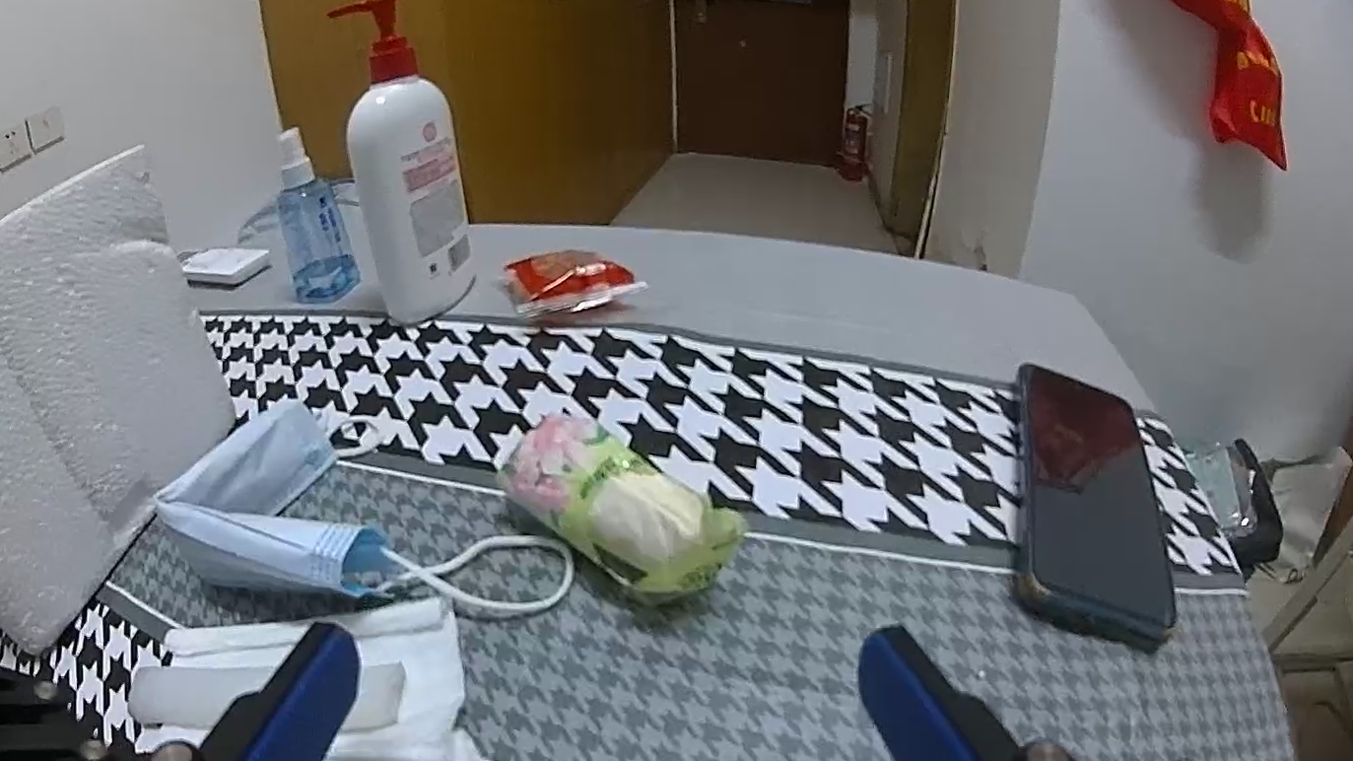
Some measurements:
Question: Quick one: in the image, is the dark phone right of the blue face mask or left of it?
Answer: right

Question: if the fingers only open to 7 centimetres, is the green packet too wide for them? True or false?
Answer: false

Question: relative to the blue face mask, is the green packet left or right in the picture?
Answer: right

